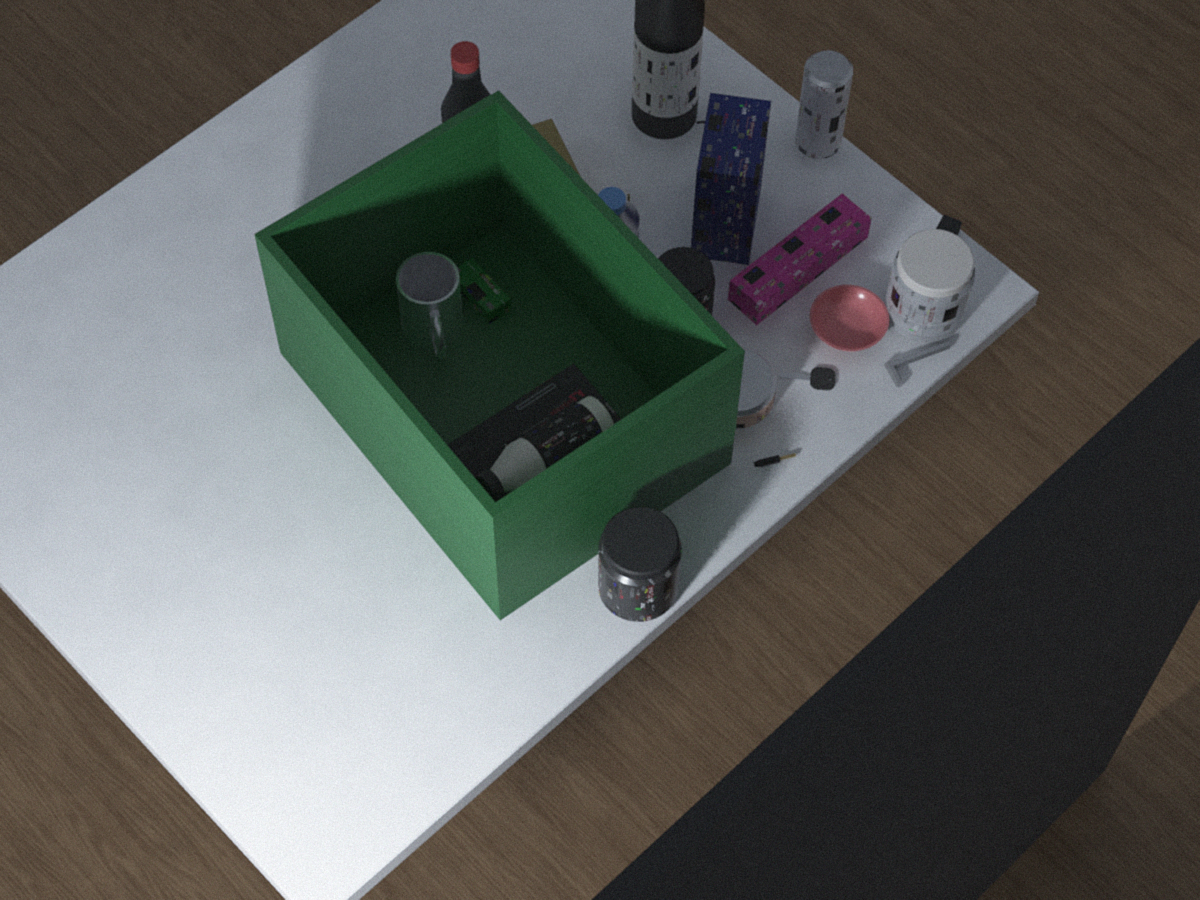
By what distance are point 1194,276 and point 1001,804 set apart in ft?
4.17

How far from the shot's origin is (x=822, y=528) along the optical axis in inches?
128.09

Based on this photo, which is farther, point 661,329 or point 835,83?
point 835,83

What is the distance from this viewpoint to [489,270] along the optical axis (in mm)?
2431

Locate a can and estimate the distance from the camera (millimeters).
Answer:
(823, 104), 2425 millimeters

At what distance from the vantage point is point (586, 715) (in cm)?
310.3

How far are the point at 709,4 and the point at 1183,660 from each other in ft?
4.51

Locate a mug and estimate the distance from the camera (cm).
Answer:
(430, 301), 240.5 cm

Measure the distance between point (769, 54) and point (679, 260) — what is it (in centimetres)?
147.3

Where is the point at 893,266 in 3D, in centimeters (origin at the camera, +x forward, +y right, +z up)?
(234.5, 31.1, 19.5)

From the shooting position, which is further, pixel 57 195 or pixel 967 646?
pixel 57 195

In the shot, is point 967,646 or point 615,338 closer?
point 967,646

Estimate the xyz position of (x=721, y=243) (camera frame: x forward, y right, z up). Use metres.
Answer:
(2.413, 0.133, 0.225)

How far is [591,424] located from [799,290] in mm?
330

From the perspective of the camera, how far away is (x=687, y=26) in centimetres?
236.6

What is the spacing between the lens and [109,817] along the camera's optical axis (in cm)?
302.2

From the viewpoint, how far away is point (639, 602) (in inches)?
85.76

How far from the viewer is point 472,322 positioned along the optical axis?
7.864ft

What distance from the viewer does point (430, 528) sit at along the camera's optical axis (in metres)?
2.25
